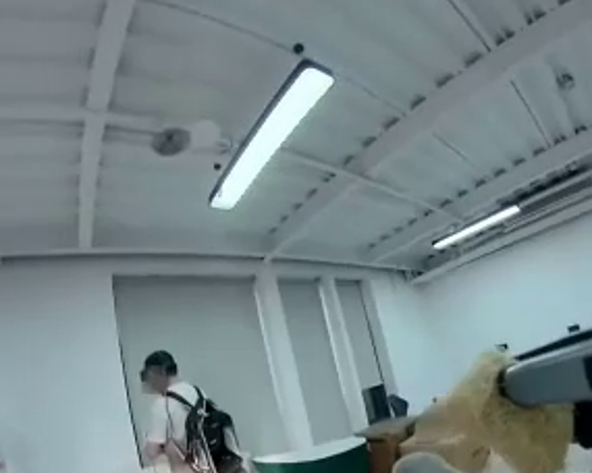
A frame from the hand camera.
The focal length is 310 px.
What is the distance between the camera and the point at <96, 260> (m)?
I'd estimate 2.509 m.
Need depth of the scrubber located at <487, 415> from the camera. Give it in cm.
It's 14.5 cm away.
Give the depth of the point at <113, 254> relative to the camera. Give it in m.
It's about 2.626 m away.
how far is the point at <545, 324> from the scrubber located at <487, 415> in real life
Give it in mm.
Looks like 4665 mm.
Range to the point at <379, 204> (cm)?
Somewhere near 333.0 cm.
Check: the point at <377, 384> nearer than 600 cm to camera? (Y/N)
Y
